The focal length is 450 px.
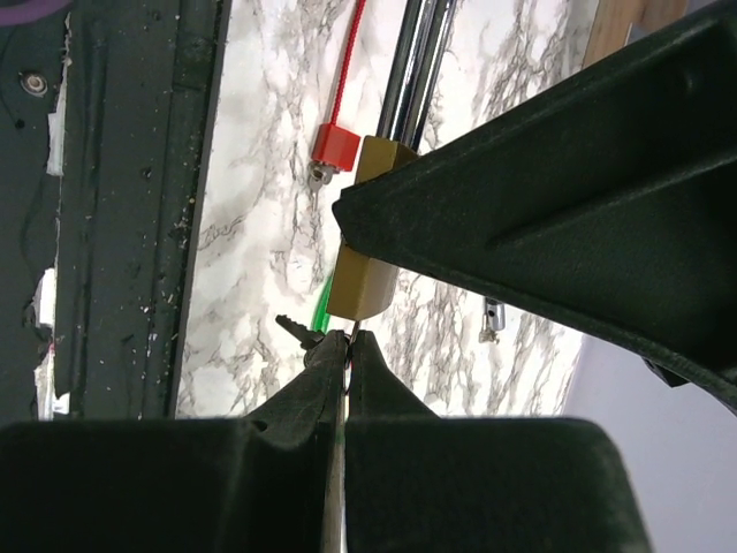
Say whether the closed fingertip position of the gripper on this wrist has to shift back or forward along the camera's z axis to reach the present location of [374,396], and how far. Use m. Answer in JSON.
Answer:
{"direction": "back", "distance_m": 0.061}

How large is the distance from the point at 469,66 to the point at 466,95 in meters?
0.027

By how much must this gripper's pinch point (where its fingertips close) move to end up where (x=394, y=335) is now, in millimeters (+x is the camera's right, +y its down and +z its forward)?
(31, 43, 349)

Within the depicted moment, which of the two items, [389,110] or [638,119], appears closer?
[638,119]

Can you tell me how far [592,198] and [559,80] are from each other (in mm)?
550

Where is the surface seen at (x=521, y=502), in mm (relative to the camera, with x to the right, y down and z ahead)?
(10, 15, 31)

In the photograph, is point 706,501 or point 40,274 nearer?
point 40,274

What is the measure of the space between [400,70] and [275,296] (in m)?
0.304

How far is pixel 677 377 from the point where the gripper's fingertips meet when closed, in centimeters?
11.4

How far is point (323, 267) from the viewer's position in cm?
41.3

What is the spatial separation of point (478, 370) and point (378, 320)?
220mm

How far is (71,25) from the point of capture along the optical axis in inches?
10.04

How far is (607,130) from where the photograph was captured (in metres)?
0.087

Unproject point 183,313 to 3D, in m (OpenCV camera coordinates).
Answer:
(-0.145, 0.027, 0.349)

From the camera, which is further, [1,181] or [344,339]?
[1,181]

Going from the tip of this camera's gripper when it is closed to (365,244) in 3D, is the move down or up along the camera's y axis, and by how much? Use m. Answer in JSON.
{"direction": "up", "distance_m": 0.028}

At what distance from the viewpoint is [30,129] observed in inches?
10.07

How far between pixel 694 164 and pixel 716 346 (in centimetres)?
3.7

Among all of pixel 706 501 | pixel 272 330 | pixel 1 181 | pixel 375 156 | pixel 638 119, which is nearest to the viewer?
pixel 638 119

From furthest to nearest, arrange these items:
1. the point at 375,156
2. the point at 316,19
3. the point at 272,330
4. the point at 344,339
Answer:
the point at 272,330 → the point at 316,19 → the point at 344,339 → the point at 375,156

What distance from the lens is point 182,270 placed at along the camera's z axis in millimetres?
342

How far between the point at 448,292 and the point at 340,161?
231 millimetres

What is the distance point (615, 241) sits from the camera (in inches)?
3.60

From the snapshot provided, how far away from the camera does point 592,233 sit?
3.63 inches

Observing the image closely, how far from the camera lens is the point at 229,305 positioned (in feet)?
1.204

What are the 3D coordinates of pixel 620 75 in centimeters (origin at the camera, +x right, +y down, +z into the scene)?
(4.4, -3.6, 7.9)

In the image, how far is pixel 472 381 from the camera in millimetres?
624
